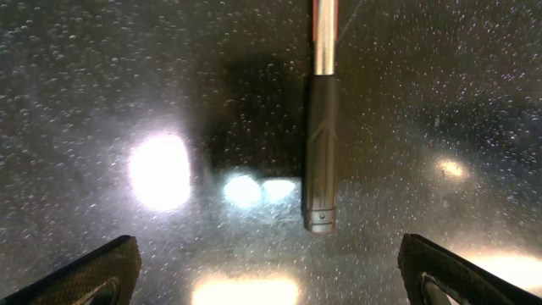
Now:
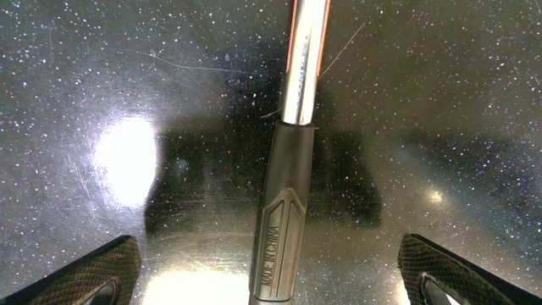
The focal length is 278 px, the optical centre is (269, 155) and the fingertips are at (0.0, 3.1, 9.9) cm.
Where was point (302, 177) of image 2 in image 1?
[333, 113]
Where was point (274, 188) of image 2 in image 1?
[315, 123]
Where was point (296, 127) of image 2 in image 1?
[325, 77]
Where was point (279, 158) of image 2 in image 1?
[315, 101]
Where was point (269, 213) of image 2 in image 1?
[313, 141]
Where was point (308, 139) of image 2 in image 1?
[334, 86]
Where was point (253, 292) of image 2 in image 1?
[307, 207]
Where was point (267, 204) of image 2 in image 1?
[311, 136]
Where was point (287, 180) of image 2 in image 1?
[323, 115]
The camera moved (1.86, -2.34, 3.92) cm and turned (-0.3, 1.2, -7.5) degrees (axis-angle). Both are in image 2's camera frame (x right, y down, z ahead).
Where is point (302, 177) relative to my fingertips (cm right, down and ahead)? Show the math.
Same point in image 1: (333, 113)
Lens distortion: small
With the camera's turn undone = (333, 113) rotated by (0.3, -1.2, 7.5) degrees = (332, 120)
Parallax in y = 120 - 177 = -57 px
Pixels from centre = 120 - 155 = -35 px
Depth = (focal length · move down - pixels from centre · move ahead) / parallax = (278 · (-2.34) - (-35) · 3.92) / (-57) = (-650.52 - (-137.2)) / (-57) = -513.32 / (-57) = 9.0 cm
Right of the camera = (x - centre x) · depth / focal length = (302 - 269) · 9.0 / 278 = 1.1 cm
Down from the camera = (y - centre y) · depth / focal length = (177 - 155) · 9.0 / 278 = 0.7 cm
From the fingertips = (right, down, depth) - fingertips = (1.1, 0.7, 9.0) - (0.0, 3.1, 9.9) = (1.1, -2.4, -0.9) cm
Would closing now pinch that exact spot? no
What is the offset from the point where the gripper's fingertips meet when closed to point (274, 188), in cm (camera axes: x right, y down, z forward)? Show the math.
Same point in image 1: (315, 123)
Lens distortion: small
With the camera's turn undone = (315, 123) rotated by (0.3, -1.2, 7.5) degrees = (313, 128)
Parallax in y = 128 - 188 = -60 px
Pixels from centre = 128 - 155 = -27 px
Depth = (focal length · move down - pixels from centre · move ahead) / parallax = (278 · (-2.34) - (-27) · 3.92) / (-60) = (-650.52 - (-105.84)) / (-60) = -544.68 / (-60) = 9.1 cm
Right of the camera = (x - centre x) · depth / focal length = (274 - 269) · 9.1 / 278 = 0.2 cm
Down from the camera = (y - centre y) · depth / focal length = (188 - 155) · 9.1 / 278 = 1.1 cm
From the fingertips = (right, down, depth) - fingertips = (0.2, 1.1, 9.1) - (0.0, 3.1, 9.9) = (0.2, -2.0, -0.8) cm
Would closing now pinch that exact spot? no
